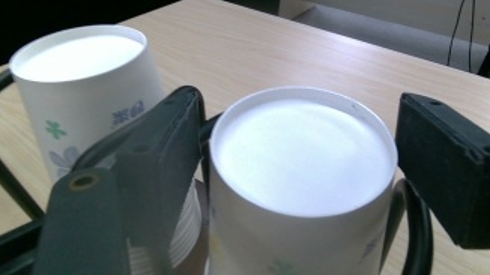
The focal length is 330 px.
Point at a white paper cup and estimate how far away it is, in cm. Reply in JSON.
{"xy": [302, 145], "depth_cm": 8.7}
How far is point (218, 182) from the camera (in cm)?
7.9
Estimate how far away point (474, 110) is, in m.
0.337
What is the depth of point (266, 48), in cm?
44.6
